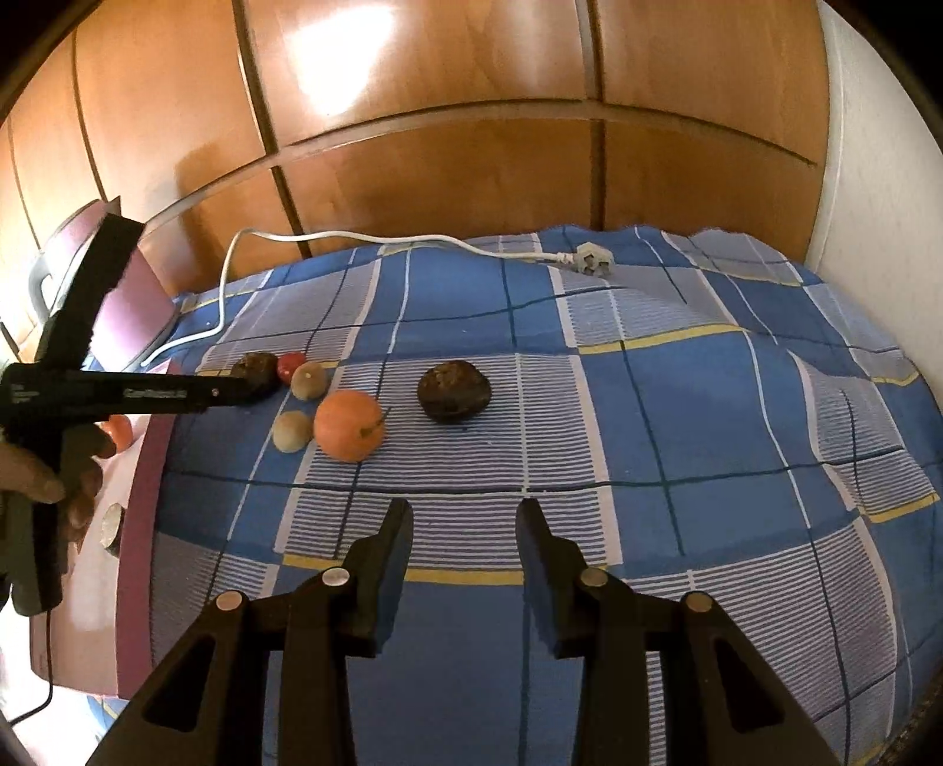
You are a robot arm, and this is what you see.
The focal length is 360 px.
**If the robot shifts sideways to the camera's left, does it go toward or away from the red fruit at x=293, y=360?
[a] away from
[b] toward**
[b] toward

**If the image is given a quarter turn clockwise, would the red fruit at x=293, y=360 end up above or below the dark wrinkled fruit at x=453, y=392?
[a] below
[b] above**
[b] above

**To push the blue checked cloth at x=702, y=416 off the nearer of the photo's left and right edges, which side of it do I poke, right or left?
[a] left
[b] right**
[a] left

